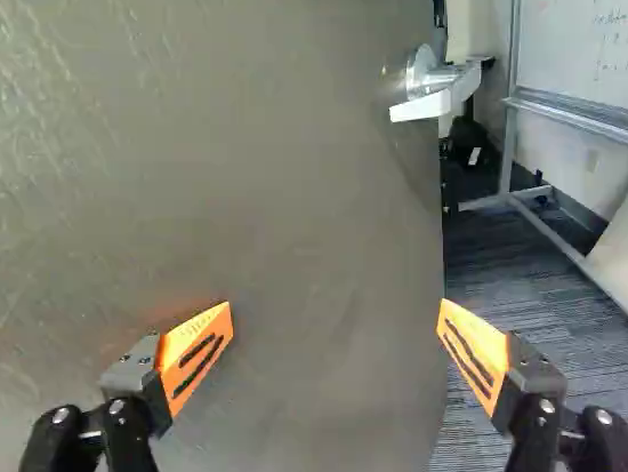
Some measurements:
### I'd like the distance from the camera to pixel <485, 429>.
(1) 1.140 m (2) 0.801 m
(2)

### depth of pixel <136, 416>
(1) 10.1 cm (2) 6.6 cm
(1)

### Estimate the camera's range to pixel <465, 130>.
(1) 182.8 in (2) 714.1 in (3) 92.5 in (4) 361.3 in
(3)

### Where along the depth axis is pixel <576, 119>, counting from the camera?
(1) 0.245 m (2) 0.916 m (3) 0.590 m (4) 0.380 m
(2)

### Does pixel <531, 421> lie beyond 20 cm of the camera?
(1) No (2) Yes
(1)

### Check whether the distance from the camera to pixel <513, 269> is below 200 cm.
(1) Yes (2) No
(1)

